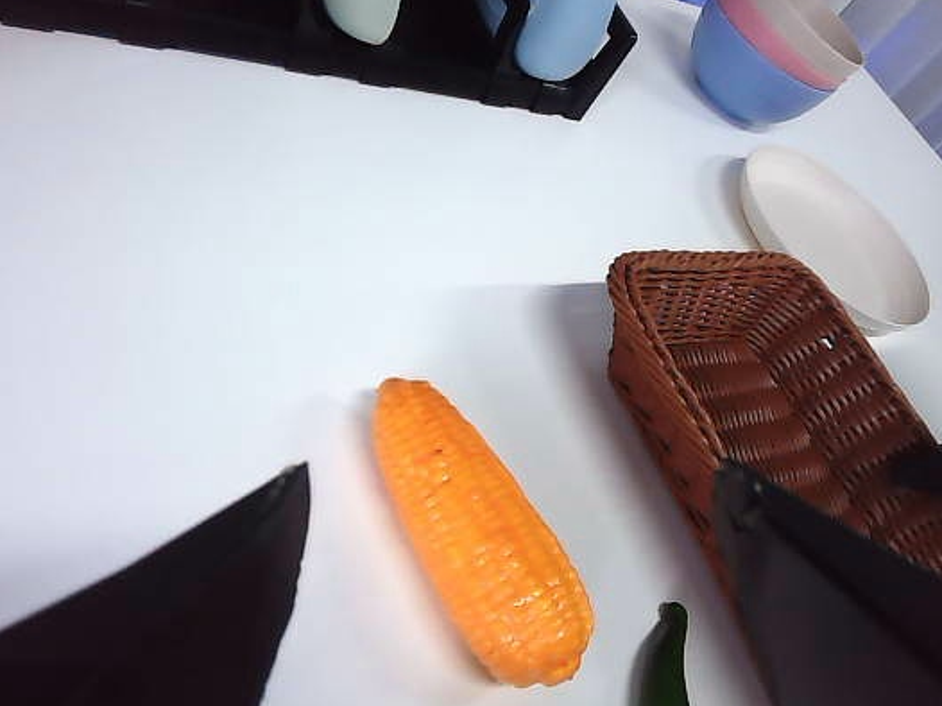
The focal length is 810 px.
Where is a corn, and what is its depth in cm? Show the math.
Position in the image: (513, 594)
Endpoints: (382, 384), (566, 678)
Size in the image = √((566 − 382)² + (678 − 384)²) = 347 px
Real size ≈ 13.6 cm
Depth = focal length × real size / size in the image = 810 × 13.6 / 347 = 31.7 cm
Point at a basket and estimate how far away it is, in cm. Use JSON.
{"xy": [740, 361], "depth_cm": 52.8}
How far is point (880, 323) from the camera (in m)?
0.645
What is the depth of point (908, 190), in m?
0.912
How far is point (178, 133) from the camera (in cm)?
41.6
